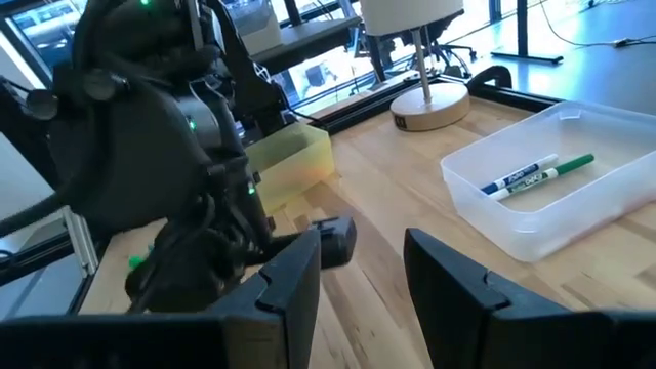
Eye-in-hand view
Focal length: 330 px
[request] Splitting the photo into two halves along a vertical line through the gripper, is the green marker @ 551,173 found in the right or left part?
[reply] Right.
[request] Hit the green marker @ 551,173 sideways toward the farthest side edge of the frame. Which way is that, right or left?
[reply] Left.
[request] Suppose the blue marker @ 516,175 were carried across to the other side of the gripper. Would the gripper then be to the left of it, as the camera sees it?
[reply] No.
